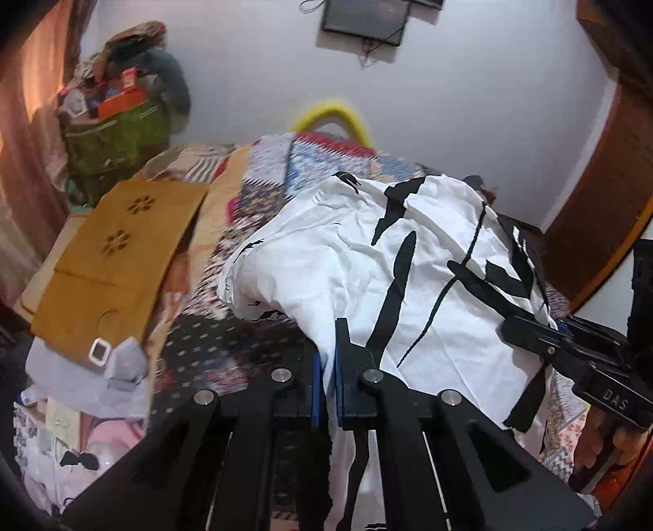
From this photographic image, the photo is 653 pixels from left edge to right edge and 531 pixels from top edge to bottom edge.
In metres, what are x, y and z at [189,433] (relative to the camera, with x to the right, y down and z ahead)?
(-0.039, 0.048, 0.050)

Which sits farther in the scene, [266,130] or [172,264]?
[266,130]

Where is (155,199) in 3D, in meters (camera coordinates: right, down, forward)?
(-0.440, -0.163, 0.519)

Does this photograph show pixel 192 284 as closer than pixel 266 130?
Yes

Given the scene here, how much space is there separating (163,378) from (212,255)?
0.226 m

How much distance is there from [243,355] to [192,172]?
0.633 meters

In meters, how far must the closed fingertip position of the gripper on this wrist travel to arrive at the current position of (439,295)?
0.070

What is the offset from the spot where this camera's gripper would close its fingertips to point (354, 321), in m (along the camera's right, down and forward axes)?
(0.014, -0.005, -0.004)

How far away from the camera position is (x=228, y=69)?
38.43 inches

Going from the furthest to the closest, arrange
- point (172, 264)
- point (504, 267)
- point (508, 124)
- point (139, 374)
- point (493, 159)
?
point (493, 159), point (508, 124), point (172, 264), point (139, 374), point (504, 267)

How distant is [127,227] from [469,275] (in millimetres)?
634

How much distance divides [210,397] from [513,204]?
2327mm

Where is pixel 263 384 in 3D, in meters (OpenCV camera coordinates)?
(-0.021, 0.040, 0.075)

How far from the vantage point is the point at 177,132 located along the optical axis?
1214mm

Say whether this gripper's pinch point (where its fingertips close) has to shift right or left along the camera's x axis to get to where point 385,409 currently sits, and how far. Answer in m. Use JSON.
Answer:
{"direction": "right", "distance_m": 0.017}

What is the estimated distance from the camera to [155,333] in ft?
1.120

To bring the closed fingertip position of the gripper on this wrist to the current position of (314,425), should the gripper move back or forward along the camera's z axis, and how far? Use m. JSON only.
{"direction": "back", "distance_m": 0.065}

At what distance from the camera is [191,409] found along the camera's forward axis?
60mm

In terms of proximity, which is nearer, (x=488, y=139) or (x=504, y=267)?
(x=504, y=267)

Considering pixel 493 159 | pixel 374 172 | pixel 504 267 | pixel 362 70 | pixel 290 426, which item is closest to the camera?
pixel 290 426

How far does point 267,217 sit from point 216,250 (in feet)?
0.410

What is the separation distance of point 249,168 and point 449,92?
1275 mm

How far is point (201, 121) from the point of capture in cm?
118.7

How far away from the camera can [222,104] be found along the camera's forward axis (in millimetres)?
1130

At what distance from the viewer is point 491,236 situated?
151 millimetres

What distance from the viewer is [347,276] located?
13.3 cm

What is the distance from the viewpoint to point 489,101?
106.9cm
